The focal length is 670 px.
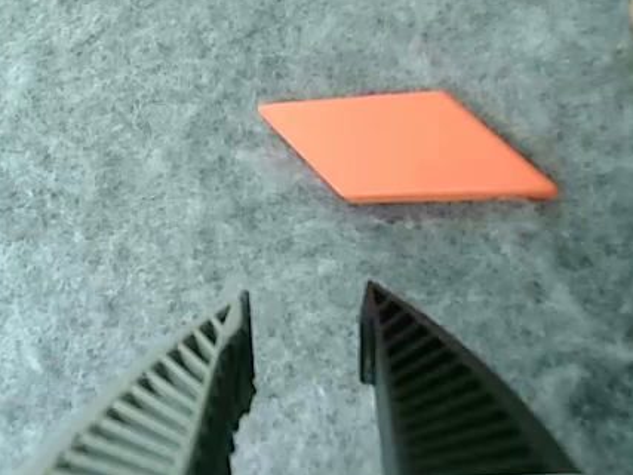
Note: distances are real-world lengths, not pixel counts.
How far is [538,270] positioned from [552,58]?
4.8cm

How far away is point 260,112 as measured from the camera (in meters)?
0.16

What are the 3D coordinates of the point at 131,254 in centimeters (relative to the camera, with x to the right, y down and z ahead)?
(-4.9, 0.4, 17.7)

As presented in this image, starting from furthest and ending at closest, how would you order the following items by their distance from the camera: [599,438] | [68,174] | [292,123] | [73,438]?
[68,174]
[292,123]
[599,438]
[73,438]

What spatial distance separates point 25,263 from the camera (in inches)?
7.36

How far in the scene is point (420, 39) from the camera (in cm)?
15.9

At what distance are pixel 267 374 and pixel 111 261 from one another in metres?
0.05

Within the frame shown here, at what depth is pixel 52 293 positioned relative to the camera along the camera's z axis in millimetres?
183

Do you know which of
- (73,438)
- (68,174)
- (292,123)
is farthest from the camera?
(68,174)

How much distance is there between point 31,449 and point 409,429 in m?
0.12

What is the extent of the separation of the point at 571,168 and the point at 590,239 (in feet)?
0.05

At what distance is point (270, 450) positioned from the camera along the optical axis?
0.514ft

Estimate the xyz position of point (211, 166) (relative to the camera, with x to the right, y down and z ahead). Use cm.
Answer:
(-2.7, -1.8, 17.2)

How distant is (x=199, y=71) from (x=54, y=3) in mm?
59

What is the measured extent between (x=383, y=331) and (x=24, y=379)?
4.45 inches

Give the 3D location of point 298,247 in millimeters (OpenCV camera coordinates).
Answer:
(-4, 2, 162)

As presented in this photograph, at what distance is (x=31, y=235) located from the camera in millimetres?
188

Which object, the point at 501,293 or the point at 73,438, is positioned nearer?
the point at 73,438

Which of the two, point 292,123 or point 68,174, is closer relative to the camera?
point 292,123

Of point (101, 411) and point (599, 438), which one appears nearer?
point (101, 411)

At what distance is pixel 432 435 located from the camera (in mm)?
91

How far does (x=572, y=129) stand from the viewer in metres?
0.15

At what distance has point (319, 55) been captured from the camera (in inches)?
6.58
